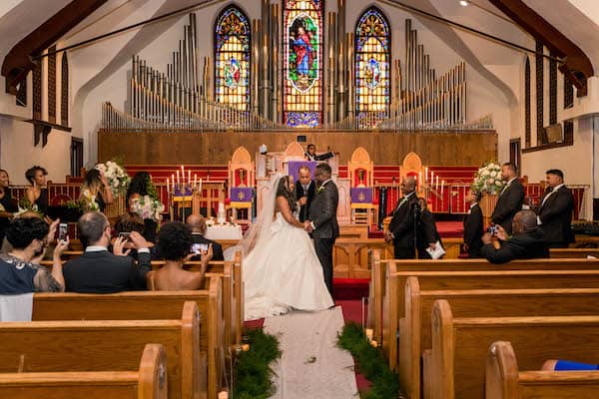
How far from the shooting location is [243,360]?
4.75 meters

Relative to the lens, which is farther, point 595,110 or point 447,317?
point 595,110

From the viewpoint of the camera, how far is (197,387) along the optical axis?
10.5 ft

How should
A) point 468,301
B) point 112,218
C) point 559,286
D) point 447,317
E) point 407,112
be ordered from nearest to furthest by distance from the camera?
point 447,317, point 468,301, point 559,286, point 112,218, point 407,112

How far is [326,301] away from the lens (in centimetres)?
669

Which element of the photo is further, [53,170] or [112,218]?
[53,170]

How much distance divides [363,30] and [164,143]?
227 inches

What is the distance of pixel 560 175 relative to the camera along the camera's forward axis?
7.25m

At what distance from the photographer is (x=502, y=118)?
16297 millimetres

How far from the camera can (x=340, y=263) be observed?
28.0 feet

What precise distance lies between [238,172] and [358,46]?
576 centimetres

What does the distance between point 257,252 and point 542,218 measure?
121 inches

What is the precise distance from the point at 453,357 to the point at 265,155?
8.76 meters

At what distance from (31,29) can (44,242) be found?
293 inches

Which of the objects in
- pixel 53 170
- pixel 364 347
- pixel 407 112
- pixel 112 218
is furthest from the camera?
pixel 407 112

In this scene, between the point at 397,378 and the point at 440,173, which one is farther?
the point at 440,173

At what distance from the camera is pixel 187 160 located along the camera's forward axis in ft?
50.4

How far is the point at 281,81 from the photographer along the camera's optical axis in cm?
1666

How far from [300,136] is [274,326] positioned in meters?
8.68

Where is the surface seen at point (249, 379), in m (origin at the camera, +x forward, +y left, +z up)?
(4.30, 0.32, -1.15)

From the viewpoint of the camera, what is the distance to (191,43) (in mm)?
16203

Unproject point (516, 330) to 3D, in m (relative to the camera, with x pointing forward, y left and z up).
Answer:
(2.80, -0.90, -0.55)

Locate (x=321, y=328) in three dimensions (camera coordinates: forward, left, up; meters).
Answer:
(5.89, -0.20, -1.13)
